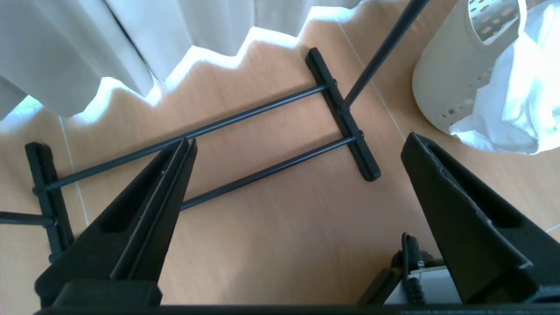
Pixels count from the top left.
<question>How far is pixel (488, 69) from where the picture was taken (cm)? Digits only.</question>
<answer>54.7</answer>
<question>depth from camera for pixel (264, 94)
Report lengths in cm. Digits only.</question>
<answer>82.2</answer>
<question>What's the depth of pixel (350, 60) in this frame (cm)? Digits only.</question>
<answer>87.4</answer>
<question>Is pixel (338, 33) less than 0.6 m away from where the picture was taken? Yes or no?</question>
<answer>no</answer>
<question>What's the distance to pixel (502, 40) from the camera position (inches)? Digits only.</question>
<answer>19.7</answer>
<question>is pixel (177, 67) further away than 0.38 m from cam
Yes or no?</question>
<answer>yes</answer>
